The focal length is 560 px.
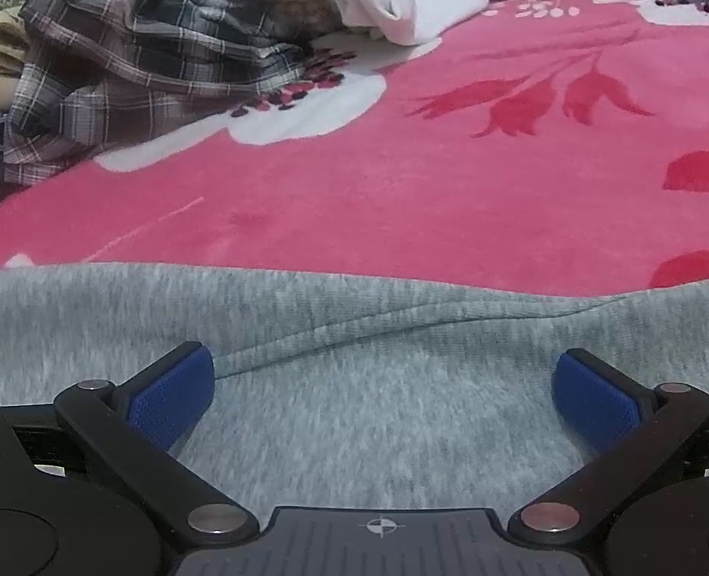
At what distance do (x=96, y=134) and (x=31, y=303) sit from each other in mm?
202

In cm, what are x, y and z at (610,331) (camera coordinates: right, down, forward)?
(6.6, 1.3, 13.5)

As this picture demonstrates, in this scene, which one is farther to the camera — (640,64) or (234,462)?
(640,64)

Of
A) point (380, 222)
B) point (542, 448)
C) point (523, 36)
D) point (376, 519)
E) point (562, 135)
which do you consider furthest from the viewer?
point (523, 36)

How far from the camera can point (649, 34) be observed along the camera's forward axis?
368 mm

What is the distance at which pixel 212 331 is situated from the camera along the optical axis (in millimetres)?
159

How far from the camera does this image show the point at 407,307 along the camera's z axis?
0.153m

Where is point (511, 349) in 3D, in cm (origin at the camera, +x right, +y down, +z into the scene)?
(4.0, 1.6, 14.0)

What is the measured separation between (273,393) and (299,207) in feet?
0.406

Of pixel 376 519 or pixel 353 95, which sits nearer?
pixel 376 519

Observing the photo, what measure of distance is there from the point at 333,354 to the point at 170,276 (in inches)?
2.15

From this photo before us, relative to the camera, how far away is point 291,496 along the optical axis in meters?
0.128

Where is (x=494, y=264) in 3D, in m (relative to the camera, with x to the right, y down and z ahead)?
(0.052, -0.008, 0.205)

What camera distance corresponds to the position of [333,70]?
15.25 inches

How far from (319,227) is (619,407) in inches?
6.37

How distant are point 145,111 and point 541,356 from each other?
295 mm

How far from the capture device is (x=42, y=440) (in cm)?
8.6

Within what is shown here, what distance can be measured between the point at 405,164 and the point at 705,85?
0.214 metres

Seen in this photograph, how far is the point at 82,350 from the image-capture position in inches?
6.08

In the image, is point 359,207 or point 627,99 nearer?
point 359,207

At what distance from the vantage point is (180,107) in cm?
34.5

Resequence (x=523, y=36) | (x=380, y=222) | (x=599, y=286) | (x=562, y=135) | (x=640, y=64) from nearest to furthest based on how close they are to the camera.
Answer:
(x=599, y=286), (x=380, y=222), (x=562, y=135), (x=640, y=64), (x=523, y=36)

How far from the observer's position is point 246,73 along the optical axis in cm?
37.5
